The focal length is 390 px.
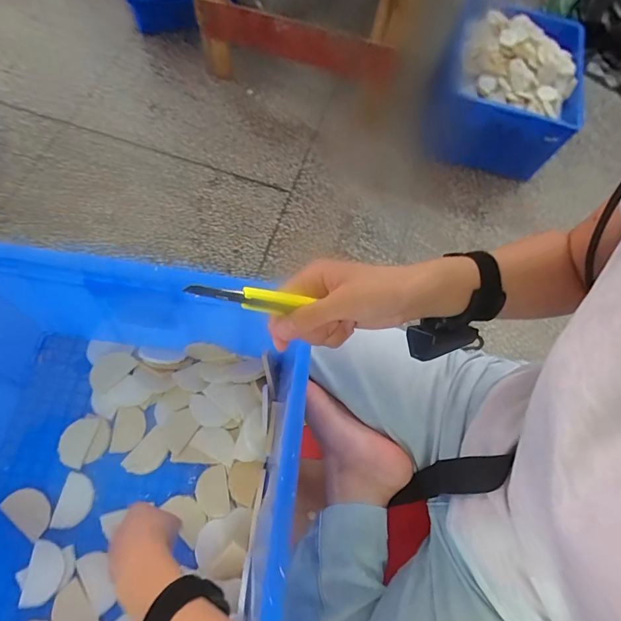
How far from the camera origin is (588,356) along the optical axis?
0.232 m

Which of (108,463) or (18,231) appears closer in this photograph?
(108,463)

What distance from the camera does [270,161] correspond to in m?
1.308

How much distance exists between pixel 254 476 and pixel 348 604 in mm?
190

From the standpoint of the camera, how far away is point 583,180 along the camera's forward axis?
1368 millimetres

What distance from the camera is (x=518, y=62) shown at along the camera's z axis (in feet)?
4.144

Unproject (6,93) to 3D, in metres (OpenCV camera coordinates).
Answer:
(-0.934, -0.660, 1.153)

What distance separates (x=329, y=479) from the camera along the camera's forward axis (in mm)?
471

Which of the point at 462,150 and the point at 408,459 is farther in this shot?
the point at 462,150

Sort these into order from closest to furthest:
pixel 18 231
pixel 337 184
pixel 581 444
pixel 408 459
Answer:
pixel 581 444, pixel 408 459, pixel 18 231, pixel 337 184

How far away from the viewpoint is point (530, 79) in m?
1.213

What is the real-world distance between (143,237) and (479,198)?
1.082 m

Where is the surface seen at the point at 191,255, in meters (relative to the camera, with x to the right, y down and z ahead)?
(-0.348, -0.156, 1.109)

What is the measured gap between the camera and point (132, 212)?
112.8 centimetres

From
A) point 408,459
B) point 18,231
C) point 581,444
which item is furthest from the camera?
point 18,231

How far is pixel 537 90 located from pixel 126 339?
53.76 inches

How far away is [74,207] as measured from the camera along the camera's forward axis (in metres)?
1.096

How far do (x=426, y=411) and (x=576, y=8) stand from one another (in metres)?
1.895

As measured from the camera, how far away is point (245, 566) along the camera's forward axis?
1.499 ft

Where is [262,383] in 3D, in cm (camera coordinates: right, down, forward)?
(-7.1, 10.5, 54.6)

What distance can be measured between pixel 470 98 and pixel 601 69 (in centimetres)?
67.6

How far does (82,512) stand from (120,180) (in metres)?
0.992

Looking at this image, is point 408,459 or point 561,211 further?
point 561,211
